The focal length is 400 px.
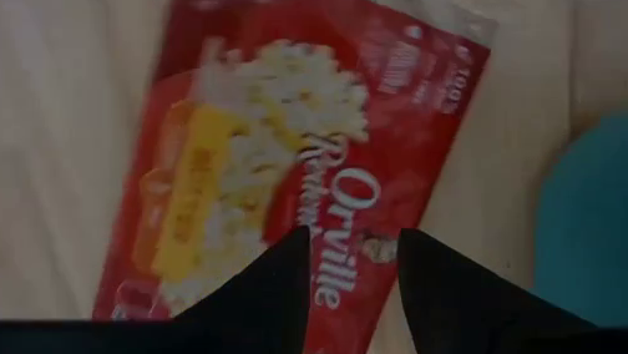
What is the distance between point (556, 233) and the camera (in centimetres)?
15.3

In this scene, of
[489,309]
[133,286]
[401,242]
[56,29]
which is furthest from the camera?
[133,286]

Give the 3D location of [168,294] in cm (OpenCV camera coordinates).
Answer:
(-5.3, 4.3, 14.8)

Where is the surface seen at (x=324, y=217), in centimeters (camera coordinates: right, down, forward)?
(0.4, 1.4, 14.4)

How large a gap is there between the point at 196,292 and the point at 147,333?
12.1 centimetres

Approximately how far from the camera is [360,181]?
0.466ft

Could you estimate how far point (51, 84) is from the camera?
0.128 m

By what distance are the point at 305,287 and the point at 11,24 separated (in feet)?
0.391

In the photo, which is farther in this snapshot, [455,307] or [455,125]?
[455,125]

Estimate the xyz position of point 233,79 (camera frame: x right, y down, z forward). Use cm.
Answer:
(-2.6, -3.2, 13.2)

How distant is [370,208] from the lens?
5.69 inches

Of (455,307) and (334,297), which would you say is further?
(334,297)

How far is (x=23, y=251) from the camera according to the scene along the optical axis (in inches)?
5.48

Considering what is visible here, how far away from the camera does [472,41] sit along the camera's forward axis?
13.8 centimetres

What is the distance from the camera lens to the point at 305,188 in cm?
14.1

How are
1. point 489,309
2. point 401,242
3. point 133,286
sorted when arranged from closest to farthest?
1. point 489,309
2. point 401,242
3. point 133,286

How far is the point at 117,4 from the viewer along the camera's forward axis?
125 mm

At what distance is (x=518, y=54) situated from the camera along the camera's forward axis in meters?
0.142

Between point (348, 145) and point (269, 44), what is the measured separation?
1.66 inches

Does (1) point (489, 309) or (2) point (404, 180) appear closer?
(1) point (489, 309)

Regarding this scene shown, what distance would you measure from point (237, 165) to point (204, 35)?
0.043 meters

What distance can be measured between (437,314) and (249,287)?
1.46 inches
